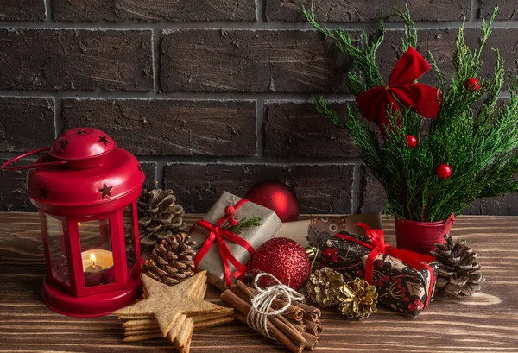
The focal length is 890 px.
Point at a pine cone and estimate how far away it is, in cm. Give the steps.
Location: (457, 268)
Edges: (445, 235), (466, 295)
Apparent size = √((466 − 445)² + (295 − 235)²) = 64 px
Actual size ≈ 6.9 cm
Distance = focal length × actual size ÷ apparent size = 890 × 6.9 ÷ 64 = 96.0 cm
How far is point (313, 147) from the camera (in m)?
1.146
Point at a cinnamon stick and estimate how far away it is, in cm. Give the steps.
Location: (272, 318)
Edges: (230, 286), (306, 343)
Apparent size = √((306 − 230)² + (343 − 286)²) = 95 px
Actual size ≈ 9.6 cm
Distance = focal length × actual size ÷ apparent size = 890 × 9.6 ÷ 95 = 89.9 cm
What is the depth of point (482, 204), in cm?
117.5
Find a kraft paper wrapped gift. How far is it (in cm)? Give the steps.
Location: (233, 247)
Edges: (202, 269), (261, 206)
Apparent size = √((261 − 202)² + (269 − 206)²) = 86 px
Actual size ≈ 9.9 cm
Distance = focal length × actual size ÷ apparent size = 890 × 9.9 ÷ 86 = 102.5 cm
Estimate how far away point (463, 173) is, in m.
0.972
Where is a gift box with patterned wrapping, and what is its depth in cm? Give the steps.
Location: (383, 268)
Edges: (324, 239), (432, 293)
Apparent size = √((432 − 324)² + (293 − 239)²) = 121 px
Actual size ≈ 12.9 cm
Distance = focal length × actual size ÷ apparent size = 890 × 12.9 ÷ 121 = 94.9 cm
